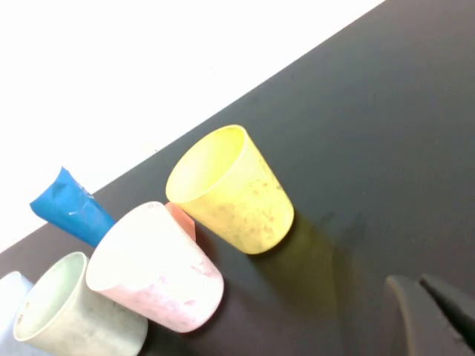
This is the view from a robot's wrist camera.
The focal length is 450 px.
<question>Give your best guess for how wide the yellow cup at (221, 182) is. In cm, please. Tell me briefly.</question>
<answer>The yellow cup at (221, 182) has a width of 6.4 centimetres.</answer>
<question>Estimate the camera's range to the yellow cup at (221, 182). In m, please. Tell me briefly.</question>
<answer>In camera coordinates, the yellow cup at (221, 182) has a depth of 0.291 metres.</answer>
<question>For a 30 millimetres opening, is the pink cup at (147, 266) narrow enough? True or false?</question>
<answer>False</answer>
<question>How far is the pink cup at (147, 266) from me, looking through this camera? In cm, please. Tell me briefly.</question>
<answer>From where the picture was taken, the pink cup at (147, 266) is about 28.6 centimetres away.</answer>
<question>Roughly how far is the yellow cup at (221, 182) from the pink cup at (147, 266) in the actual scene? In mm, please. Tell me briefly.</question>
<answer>Going straight from the yellow cup at (221, 182) to the pink cup at (147, 266) covers 72 millimetres.</answer>
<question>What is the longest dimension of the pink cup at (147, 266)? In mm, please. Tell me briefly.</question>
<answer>The longest side of the pink cup at (147, 266) is approximately 102 millimetres.</answer>
